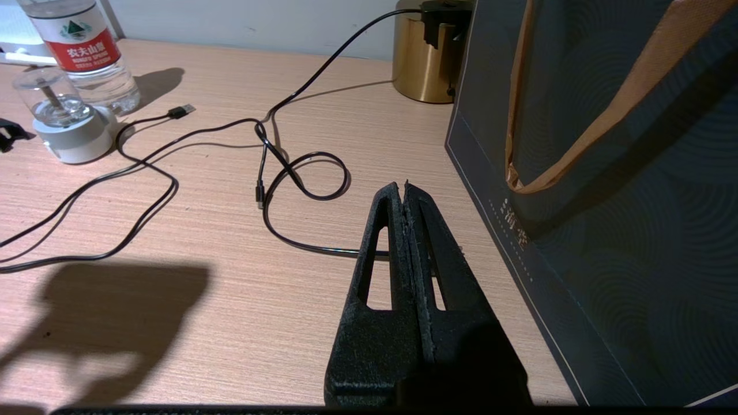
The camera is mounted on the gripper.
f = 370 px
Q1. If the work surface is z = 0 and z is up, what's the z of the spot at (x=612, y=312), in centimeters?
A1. The spot at (x=612, y=312) is 8.3 centimetres above the work surface.

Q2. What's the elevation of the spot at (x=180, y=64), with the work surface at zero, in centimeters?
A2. Measured up from the work surface, the spot at (x=180, y=64) is at 0.0 centimetres.

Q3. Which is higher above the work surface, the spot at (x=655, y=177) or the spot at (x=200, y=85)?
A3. Of the spot at (x=655, y=177) and the spot at (x=200, y=85), the spot at (x=655, y=177) is higher.

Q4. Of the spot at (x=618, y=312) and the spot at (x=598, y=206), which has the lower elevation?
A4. The one that's lower is the spot at (x=618, y=312).

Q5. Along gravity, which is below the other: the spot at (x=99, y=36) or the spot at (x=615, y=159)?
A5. Of the spot at (x=99, y=36) and the spot at (x=615, y=159), the spot at (x=99, y=36) is lower.

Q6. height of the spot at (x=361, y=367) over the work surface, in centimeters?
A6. Relative to the work surface, the height of the spot at (x=361, y=367) is 20.6 centimetres.

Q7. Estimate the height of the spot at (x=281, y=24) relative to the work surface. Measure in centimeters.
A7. The spot at (x=281, y=24) is 4.1 centimetres above the work surface.

